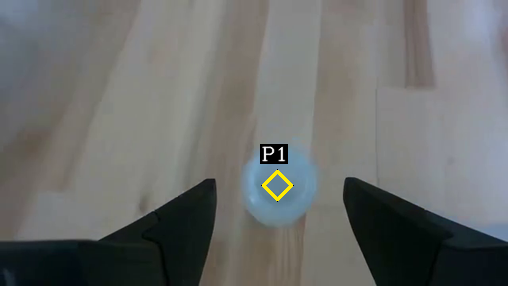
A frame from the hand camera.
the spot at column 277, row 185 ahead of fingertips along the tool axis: 0.050 meters
